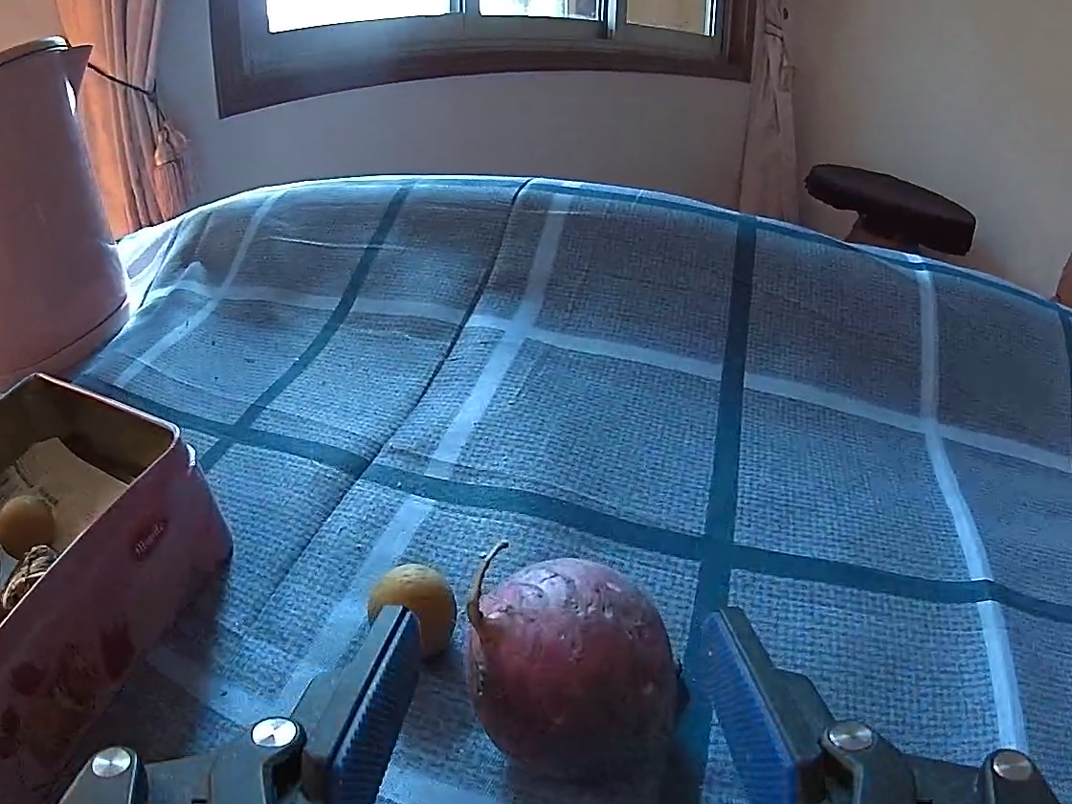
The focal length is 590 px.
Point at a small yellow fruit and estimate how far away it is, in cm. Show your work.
Pixel: (410, 585)
Edges: (380, 579), (453, 629)
Apparent size = √((453 − 380)² + (629 − 579)²) = 88 px
Actual size ≈ 2.4 cm
Depth = focal length × actual size / apparent size = 590 × 2.4 / 88 = 16.1 cm
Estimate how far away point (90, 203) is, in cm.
27.7
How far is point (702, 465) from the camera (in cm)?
22.3
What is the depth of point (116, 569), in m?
0.134
